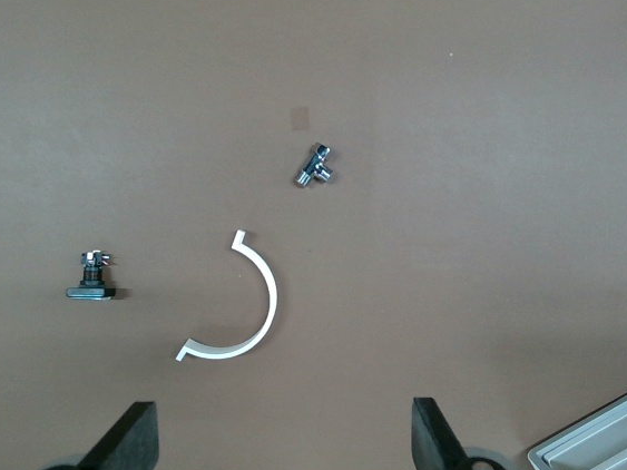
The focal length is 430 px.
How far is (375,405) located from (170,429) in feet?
0.946

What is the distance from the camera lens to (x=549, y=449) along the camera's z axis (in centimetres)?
57.6

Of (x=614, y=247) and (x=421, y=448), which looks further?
(x=614, y=247)

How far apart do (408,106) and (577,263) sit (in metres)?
0.315

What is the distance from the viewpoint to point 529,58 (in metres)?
0.566

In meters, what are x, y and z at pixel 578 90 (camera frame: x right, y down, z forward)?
(0.349, -0.190, 0.569)

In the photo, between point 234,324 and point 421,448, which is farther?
point 234,324

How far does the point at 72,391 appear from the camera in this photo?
0.588 metres

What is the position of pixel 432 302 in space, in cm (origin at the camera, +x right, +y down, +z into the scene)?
(16.2, 9.2, 58.6)

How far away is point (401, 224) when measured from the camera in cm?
57.9

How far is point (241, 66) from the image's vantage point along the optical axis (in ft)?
1.849

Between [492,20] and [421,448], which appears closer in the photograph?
[421,448]

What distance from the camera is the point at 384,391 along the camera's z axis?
593 mm

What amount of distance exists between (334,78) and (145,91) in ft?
0.811

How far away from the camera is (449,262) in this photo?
0.582m

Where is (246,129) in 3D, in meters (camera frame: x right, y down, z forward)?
(-0.088, -0.138, 0.569)

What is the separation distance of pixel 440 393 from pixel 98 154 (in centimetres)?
56.6

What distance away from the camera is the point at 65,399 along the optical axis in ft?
1.933

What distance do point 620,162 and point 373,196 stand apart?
0.335 metres

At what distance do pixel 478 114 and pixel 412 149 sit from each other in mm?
98

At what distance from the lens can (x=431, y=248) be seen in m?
0.581
